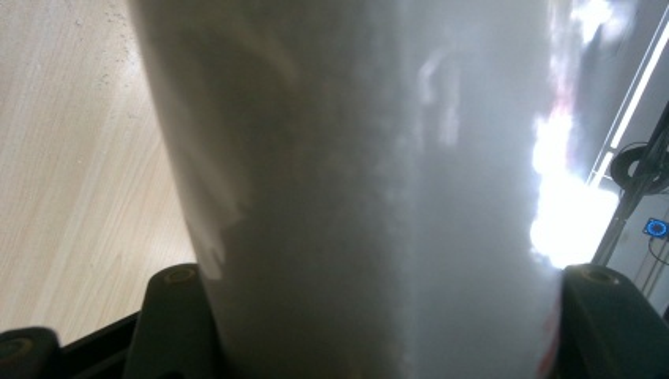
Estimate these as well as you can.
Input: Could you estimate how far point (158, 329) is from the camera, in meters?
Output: 0.062 meters
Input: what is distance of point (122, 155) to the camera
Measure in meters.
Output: 0.237 meters
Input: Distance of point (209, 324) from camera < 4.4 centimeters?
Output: Nope
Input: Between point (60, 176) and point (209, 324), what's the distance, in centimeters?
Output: 18.7 centimeters
